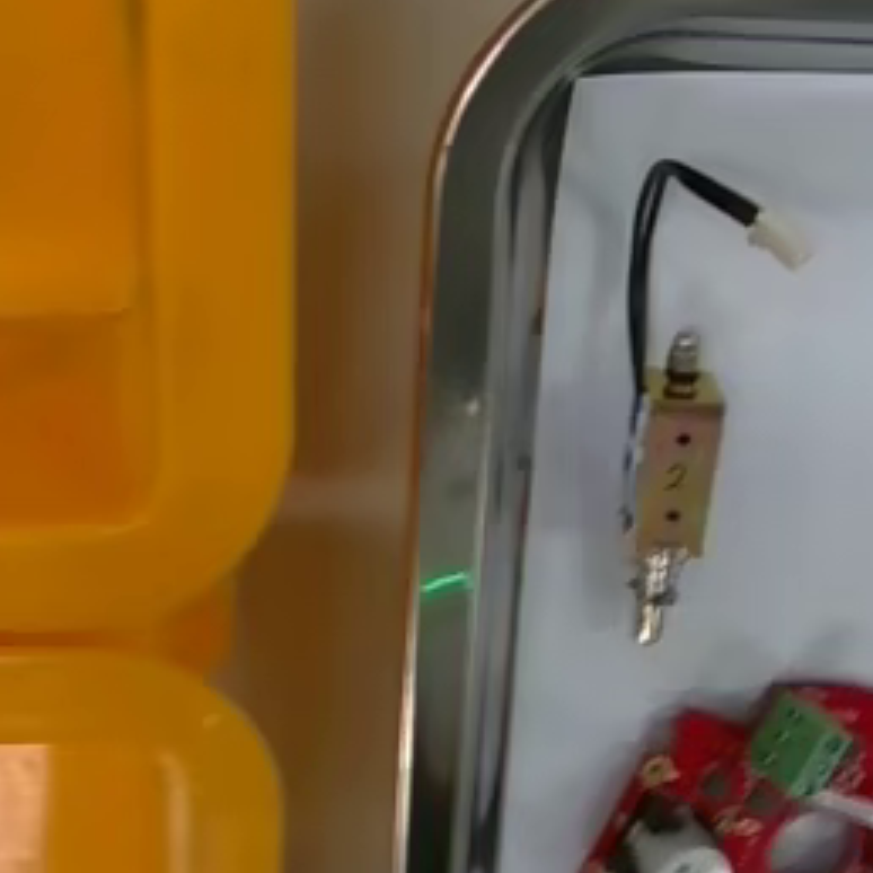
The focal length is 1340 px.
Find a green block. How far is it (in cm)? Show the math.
Position in the image: (796, 749)
Edge pixels: (776, 783), (821, 711)
Apparent size = sqrt((821 - 776)**2 + (783 - 711)**2) = 85 px
Physical size ~ 1.6 cm
Distance from the camera = focal length * physical size / apparent size = 1340 * 1.6 / 85 = 25.2 cm
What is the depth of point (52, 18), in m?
0.21
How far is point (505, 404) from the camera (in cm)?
22.0
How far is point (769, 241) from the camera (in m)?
0.23
